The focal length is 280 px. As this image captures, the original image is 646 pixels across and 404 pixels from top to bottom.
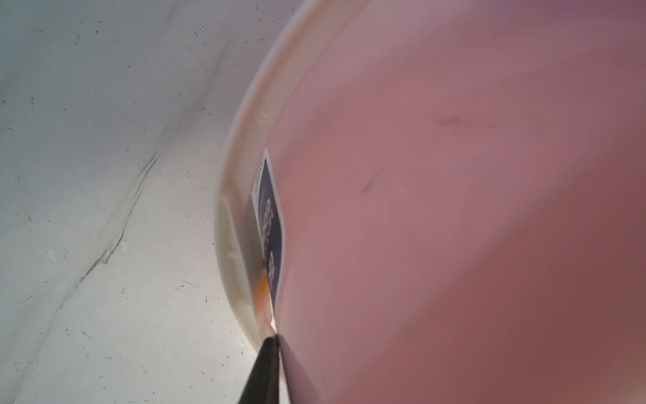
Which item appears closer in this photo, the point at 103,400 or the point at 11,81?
the point at 11,81

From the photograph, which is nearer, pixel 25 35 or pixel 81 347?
pixel 25 35

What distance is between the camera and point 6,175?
0.200 metres

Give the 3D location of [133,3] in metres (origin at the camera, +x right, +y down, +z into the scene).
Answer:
(-0.151, -0.148, 0.208)

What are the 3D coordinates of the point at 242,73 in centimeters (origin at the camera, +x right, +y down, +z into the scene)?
(-6.8, -10.2, 23.0)

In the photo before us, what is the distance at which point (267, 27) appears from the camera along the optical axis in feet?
0.757

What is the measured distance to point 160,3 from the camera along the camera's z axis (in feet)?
0.695

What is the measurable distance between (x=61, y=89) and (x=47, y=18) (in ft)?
0.164

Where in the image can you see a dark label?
(269, 226)

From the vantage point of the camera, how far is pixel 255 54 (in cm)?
23.0

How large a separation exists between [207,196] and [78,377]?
7.14 inches

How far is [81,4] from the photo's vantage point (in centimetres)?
20.0

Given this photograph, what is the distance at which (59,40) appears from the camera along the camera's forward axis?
199mm

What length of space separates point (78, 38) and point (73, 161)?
91 millimetres

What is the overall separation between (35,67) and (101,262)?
152 millimetres

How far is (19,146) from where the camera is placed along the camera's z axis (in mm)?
200

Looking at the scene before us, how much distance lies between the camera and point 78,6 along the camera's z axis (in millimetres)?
200
